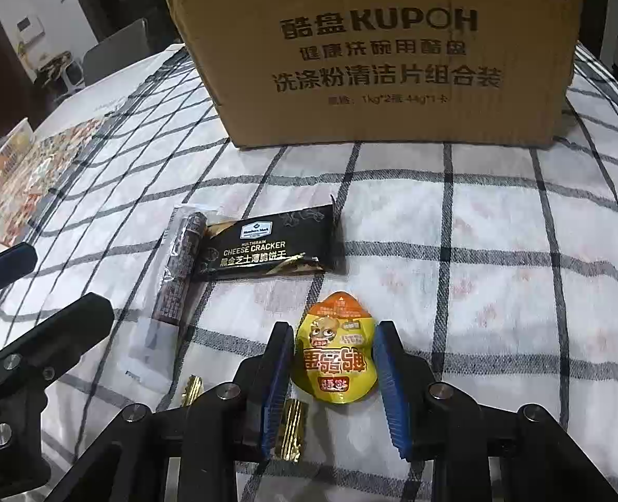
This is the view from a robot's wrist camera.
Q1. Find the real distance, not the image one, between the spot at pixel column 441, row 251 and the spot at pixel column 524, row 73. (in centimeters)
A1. 11.4

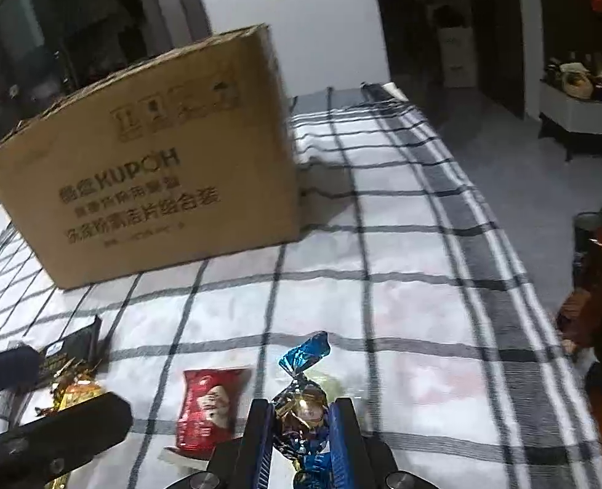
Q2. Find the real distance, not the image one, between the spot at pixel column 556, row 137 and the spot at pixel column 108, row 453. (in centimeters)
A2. 254.5

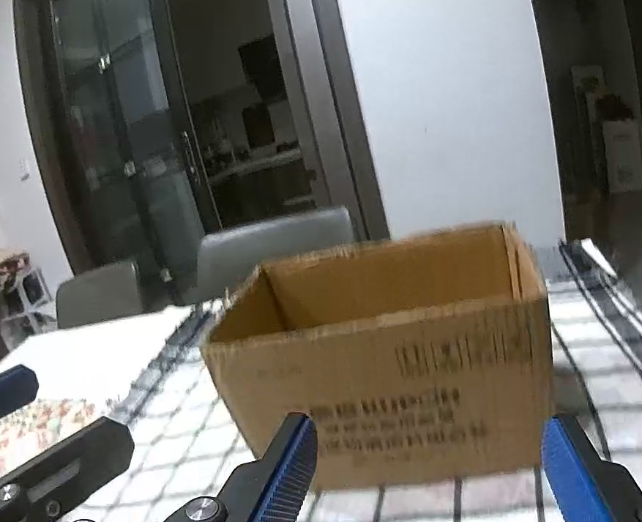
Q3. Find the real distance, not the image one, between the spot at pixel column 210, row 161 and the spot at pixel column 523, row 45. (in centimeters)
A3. 319.1

